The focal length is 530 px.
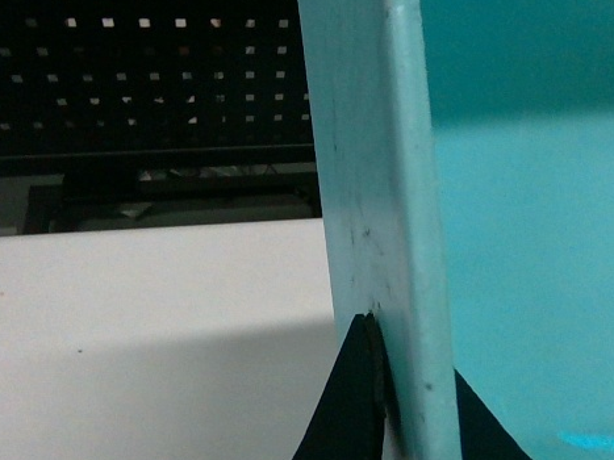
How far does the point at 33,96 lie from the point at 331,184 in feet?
2.009

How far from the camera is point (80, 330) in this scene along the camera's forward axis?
1.086 feet

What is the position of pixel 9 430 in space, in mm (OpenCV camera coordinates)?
(-158, 107, 295)

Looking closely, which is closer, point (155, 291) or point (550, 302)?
point (550, 302)

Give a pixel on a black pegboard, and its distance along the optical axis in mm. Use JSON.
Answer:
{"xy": [101, 21], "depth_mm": 557}

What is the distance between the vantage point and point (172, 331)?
1.092ft

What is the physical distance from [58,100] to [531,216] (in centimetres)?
61.4

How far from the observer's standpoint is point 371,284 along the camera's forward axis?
0.091 meters

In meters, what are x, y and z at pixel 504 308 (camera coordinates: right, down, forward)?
(0.060, 0.024, 0.159)

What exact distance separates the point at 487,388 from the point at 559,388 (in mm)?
24

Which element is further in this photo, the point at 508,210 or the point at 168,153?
the point at 168,153

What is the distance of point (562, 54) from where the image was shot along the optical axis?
0.536 ft

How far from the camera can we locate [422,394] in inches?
2.62

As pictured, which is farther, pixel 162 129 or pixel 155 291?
pixel 162 129

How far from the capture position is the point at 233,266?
0.383 meters

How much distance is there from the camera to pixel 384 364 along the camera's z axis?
86mm

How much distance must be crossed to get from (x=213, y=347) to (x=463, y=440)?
274 millimetres

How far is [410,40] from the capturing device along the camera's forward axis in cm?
5.7
